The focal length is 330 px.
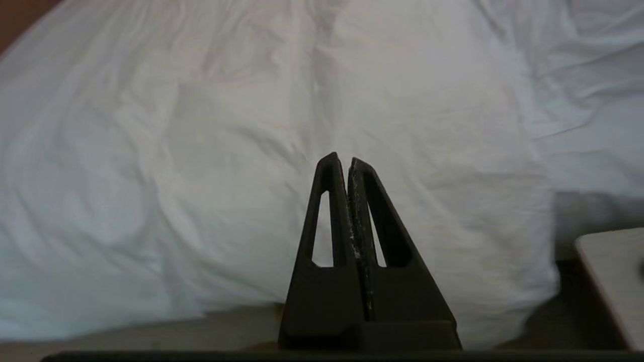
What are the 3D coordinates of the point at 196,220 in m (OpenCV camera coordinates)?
(-0.204, 0.060, 0.514)

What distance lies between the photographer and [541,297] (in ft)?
1.431

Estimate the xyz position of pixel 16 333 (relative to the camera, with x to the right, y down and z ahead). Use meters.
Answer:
(-0.607, 0.295, 0.629)

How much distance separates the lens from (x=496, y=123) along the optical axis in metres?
0.412

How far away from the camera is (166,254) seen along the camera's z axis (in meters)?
0.548

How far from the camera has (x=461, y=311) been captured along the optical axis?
0.435 m

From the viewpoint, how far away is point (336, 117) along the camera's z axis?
45.2 centimetres

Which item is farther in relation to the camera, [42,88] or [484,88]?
[42,88]

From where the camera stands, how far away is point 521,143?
1.320 feet

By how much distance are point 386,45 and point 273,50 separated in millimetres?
257

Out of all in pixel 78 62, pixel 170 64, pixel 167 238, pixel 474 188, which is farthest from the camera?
pixel 78 62

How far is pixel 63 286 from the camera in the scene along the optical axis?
0.583 meters

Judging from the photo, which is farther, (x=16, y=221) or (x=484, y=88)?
(x=16, y=221)

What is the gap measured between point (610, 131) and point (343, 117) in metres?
0.376

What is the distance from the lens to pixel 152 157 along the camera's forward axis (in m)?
0.574

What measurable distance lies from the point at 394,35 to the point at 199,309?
1.968ft

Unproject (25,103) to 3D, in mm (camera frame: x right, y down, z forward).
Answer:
(-767, -204, 817)

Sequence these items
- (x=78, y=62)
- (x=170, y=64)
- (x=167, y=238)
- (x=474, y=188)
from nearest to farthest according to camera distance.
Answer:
(x=474, y=188) → (x=167, y=238) → (x=170, y=64) → (x=78, y=62)

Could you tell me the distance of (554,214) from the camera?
46.7 centimetres

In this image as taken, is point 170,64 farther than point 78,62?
No

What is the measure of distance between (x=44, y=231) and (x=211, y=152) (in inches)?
13.72

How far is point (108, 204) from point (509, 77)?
707 millimetres

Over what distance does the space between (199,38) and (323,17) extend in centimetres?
39.6
